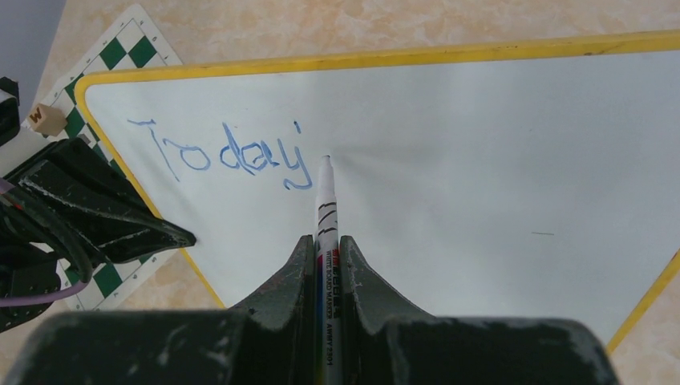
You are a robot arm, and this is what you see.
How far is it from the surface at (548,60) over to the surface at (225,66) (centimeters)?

About 14.5 centimeters apart.

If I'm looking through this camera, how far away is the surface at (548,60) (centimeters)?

Roughly 13.5 centimeters from the viewpoint.

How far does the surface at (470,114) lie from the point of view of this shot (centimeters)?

That's 15.8 centimeters.

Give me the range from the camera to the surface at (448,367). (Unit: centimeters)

That's 3.1 centimeters.

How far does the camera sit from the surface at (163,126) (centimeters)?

The camera is 21.2 centimeters from the surface at (163,126).

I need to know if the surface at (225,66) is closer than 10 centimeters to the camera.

No.

